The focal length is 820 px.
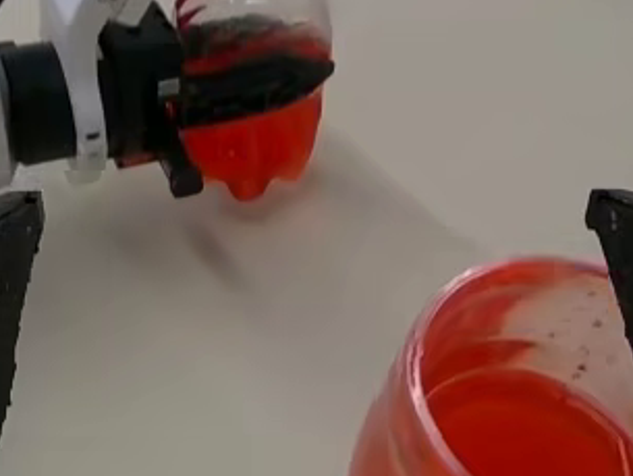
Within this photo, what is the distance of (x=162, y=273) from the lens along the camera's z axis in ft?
1.15

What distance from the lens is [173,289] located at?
0.35 m

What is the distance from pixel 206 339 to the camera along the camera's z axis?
33.3cm

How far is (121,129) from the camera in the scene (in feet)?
1.01

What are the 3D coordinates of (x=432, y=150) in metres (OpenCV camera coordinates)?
(0.059, -0.045, 0.425)

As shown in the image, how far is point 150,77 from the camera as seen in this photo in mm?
301

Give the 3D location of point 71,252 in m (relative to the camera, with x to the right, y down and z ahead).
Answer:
(-0.106, 0.006, 0.349)

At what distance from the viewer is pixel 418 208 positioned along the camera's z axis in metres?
0.40

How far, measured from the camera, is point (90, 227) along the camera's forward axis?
36.0 centimetres

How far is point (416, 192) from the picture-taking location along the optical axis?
404mm

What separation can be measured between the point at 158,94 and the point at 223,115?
0.088ft

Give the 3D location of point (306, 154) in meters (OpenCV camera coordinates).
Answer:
(-0.005, -0.038, 0.369)

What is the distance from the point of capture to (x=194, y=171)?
335 millimetres
